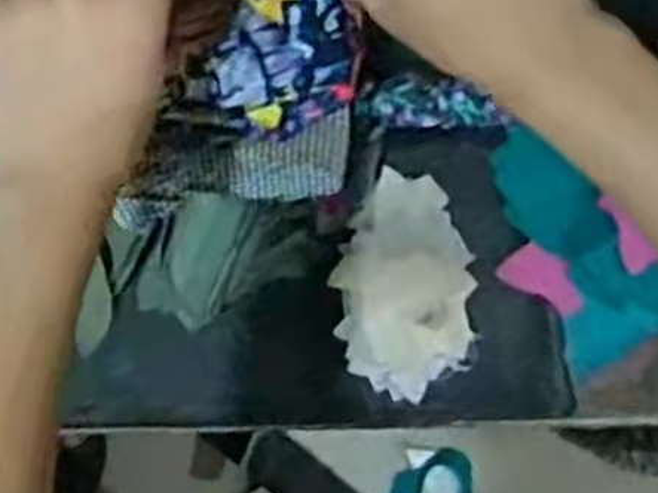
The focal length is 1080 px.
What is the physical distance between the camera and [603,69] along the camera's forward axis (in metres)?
0.397

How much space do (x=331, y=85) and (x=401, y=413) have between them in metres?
0.361

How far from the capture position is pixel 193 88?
478 millimetres

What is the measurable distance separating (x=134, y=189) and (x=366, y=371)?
290 mm

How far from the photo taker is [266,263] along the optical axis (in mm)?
807

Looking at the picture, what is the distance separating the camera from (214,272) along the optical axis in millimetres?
785

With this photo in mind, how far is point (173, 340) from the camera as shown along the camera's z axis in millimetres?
781

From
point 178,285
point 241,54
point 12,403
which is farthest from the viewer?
point 178,285

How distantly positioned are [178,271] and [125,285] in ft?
0.140

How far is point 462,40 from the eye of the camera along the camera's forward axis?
0.401 m

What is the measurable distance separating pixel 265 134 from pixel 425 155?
0.316 metres

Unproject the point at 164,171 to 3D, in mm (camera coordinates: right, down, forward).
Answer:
(-84, -38, 548)

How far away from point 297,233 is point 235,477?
644 millimetres

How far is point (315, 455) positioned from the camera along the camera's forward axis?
1.388 meters

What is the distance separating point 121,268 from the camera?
0.787 metres

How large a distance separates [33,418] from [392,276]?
46.0cm

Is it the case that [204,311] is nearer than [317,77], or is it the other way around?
[317,77]

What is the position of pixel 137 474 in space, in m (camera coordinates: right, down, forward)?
(-0.250, 0.298, 1.385)

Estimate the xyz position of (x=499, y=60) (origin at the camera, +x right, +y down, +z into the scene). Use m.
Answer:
(0.060, -0.066, 0.400)

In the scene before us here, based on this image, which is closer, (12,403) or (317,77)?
(12,403)

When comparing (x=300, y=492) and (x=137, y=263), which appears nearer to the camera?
(x=137, y=263)

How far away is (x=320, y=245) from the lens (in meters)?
0.827

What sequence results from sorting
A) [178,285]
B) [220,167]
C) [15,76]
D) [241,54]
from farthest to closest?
[178,285] > [220,167] > [241,54] > [15,76]
